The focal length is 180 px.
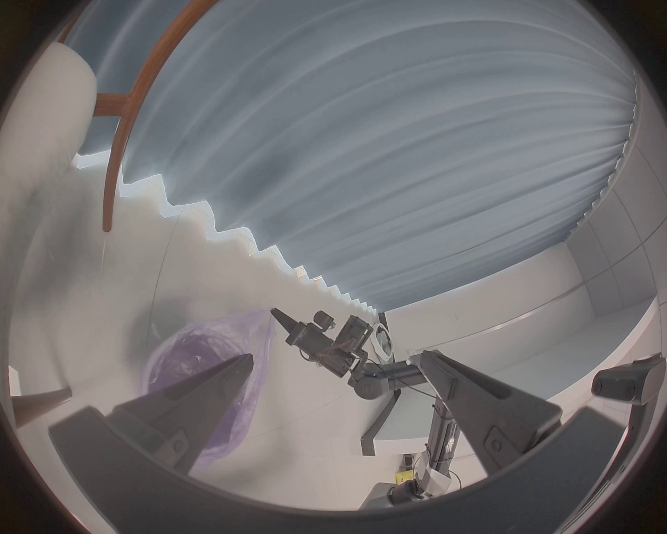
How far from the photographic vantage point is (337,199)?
60.2 cm

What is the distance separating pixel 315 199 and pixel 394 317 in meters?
1.881

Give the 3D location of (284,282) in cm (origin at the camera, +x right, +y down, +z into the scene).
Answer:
(-25.9, 7.7, 93.0)

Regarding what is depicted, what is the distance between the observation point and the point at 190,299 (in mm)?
479

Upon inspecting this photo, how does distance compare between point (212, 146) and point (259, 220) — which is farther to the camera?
point (259, 220)

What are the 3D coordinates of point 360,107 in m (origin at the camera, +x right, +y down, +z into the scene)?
(0.066, -0.388, 0.347)

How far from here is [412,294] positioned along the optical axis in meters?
1.695

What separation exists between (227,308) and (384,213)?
0.697 meters

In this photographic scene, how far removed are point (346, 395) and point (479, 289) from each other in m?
1.767

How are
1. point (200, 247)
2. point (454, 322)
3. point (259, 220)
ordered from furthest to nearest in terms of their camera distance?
1. point (454, 322)
2. point (259, 220)
3. point (200, 247)

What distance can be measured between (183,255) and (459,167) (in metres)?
0.994

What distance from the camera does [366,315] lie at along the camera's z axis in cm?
179.4

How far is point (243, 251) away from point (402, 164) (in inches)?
28.39

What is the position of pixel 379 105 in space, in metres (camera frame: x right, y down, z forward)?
(0.110, -0.389, 0.334)

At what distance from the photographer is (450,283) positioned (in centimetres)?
162.4

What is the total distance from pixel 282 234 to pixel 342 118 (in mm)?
468

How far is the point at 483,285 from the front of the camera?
1639mm

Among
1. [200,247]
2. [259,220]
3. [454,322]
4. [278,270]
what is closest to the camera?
[200,247]

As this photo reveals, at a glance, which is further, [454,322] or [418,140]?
[454,322]

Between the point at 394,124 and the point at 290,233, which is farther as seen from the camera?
the point at 290,233

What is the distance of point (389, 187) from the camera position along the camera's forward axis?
1.810 ft

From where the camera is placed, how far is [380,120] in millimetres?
349

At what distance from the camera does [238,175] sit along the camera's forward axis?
477 millimetres
